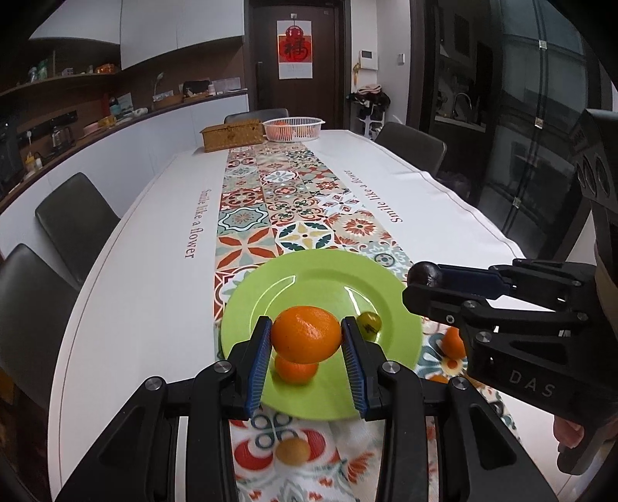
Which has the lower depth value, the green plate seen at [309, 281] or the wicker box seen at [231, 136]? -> green plate
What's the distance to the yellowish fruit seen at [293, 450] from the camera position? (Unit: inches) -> 5.8
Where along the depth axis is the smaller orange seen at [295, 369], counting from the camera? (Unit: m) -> 0.190
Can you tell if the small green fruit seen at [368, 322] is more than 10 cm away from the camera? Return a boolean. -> True
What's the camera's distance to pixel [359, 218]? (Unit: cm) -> 43.0
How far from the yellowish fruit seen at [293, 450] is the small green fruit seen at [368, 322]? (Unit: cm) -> 14.3
